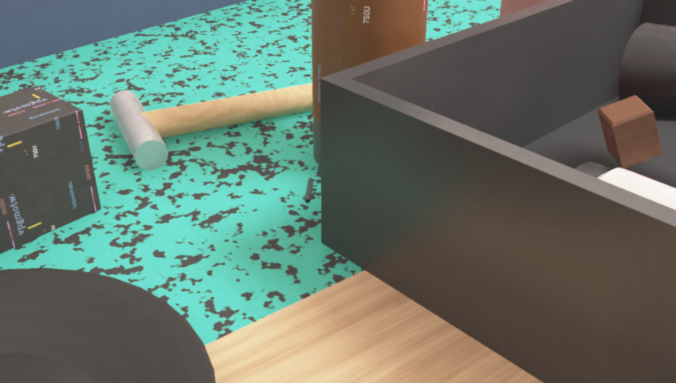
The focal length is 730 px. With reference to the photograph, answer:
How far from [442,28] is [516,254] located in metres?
0.583

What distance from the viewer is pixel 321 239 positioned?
49.8 cm

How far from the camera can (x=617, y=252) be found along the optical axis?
0.326 meters

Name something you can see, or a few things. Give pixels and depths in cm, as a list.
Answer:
- hammer (198,118): 63.3 cm
- block (630,132): 42.5 cm

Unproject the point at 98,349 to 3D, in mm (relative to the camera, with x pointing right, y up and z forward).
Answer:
(-130, -86, 397)

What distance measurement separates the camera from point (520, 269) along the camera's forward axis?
0.373 m

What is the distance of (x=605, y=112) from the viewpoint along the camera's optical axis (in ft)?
1.434

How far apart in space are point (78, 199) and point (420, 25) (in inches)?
10.88

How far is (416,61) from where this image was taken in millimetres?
476

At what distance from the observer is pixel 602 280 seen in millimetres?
338

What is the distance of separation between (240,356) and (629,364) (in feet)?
0.660

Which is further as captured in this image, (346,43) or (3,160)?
(346,43)

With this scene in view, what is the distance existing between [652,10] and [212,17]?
527 mm

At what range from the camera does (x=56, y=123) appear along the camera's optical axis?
0.485m

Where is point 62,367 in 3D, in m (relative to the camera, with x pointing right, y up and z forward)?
(-0.148, -0.094, 0.391)

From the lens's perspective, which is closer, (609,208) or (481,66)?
(609,208)

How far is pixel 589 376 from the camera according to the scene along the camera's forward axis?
0.363 meters

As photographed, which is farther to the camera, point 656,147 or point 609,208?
point 656,147
